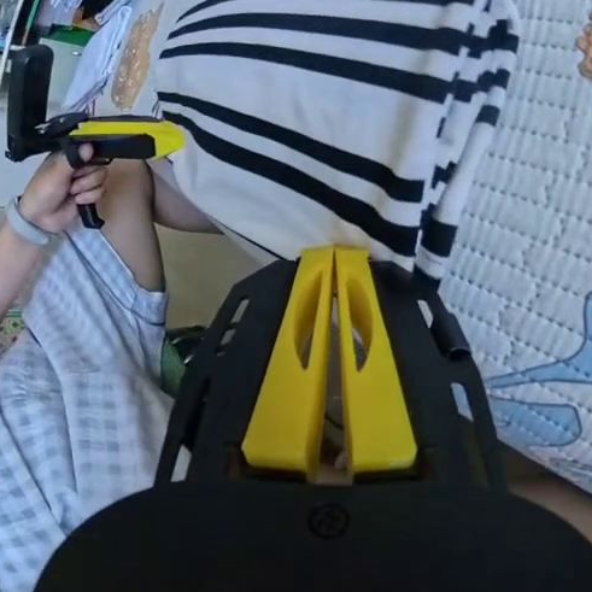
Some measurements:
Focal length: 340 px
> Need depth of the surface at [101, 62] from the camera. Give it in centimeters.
Approximately 50.7 cm
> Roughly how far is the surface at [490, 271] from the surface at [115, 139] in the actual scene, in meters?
Approximately 0.303 m
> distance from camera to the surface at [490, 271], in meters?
Approximately 0.120 m
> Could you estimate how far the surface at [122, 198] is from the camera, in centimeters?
Approximately 41.8 cm
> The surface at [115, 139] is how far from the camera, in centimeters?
Approximately 25.7 cm
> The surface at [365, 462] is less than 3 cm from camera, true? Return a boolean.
False
